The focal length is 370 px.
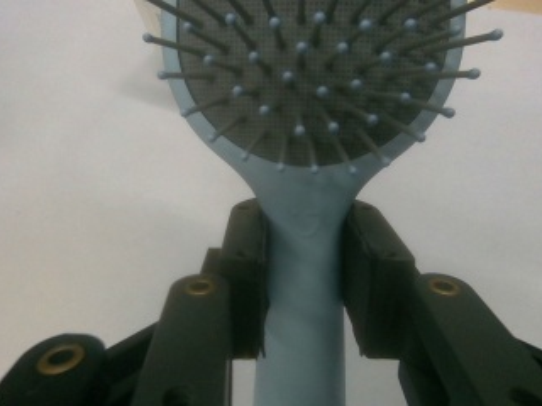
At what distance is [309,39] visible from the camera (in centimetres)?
7.6

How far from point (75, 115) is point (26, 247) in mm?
125

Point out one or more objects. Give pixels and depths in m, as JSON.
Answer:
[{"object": "hairbrush", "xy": [305, 246], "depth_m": 0.088}]

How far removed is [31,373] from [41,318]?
0.628ft

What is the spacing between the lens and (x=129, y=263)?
0.23 metres

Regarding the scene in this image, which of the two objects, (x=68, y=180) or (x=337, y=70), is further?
(x=68, y=180)

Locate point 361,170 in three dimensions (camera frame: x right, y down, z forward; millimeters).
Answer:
(21, -8, 84)

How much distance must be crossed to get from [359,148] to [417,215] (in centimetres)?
16.0

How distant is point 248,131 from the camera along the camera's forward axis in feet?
0.27

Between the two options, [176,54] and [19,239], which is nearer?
[176,54]

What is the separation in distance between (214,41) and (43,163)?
26.2 centimetres

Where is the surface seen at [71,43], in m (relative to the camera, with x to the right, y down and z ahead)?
(-0.204, -0.165, 0.374)

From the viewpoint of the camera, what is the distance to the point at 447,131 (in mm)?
260

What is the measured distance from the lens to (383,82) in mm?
79

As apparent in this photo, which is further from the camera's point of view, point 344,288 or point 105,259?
point 105,259

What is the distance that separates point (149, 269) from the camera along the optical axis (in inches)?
8.79

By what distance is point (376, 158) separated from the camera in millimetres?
83

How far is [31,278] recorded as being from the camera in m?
0.23
